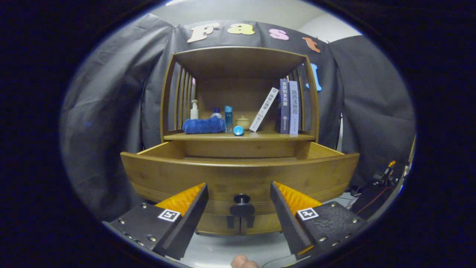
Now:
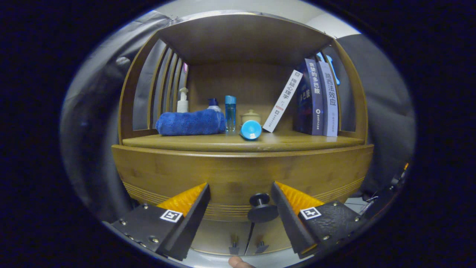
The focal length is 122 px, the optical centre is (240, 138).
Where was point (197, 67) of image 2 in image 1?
[202, 81]
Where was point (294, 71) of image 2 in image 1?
[272, 88]
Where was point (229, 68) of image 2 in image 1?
[227, 83]
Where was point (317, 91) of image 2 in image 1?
[285, 104]
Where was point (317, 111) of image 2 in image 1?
[284, 117]
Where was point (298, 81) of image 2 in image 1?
[274, 96]
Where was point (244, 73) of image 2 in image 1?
[239, 86]
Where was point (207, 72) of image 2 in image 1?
[211, 85]
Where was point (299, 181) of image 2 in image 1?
[261, 156]
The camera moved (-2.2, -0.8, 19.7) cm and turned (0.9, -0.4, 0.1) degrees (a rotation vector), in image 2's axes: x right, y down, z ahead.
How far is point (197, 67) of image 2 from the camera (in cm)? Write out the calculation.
In image 1: (202, 81)
Lens distortion: too large to triangulate
Depth ≈ 45.1 cm
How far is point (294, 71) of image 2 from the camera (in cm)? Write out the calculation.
In image 1: (272, 88)
Lens distortion: too large to triangulate
Depth ≈ 30.1 cm
